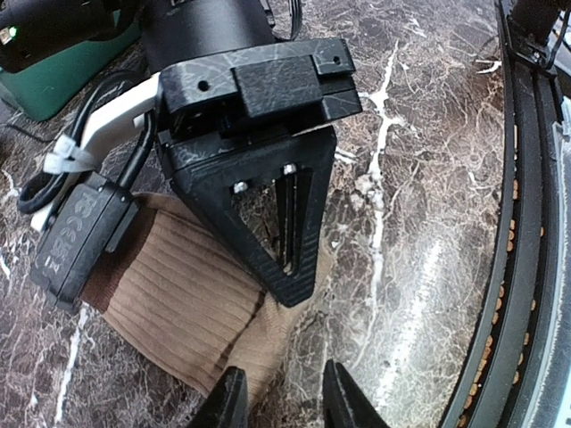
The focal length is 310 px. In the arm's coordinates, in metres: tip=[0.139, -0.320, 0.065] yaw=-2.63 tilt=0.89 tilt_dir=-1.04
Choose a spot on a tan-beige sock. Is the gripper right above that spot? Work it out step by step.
Tan-beige sock: pixel (175, 294)
Going straight down, the gripper lands at: (288, 371)
Error right in the picture ~ -0.062 m
Error up in the picture ~ 0.041 m
Picture right, in the arm's axes = (cos(yaw), sin(yaw)) = (cos(-2.63), sin(-2.63)) = (-0.872, -0.490)
Picture up, in the arm's axes = (-sin(yaw), cos(yaw)) = (0.490, -0.872)
Move = error right * picture right + error up * picture up = -0.062 * (-0.872, -0.490) + 0.041 * (0.490, -0.872) = (0.074, -0.005) m
New position = tip + move = (0.139, -0.320) + (0.074, -0.005) = (0.213, -0.325) m
Distance to move = sqrt(0.074**2 + (-0.005)**2) = 0.074 m
Lined up (within 0.02 m)? 0.074 >= 0.02, so no
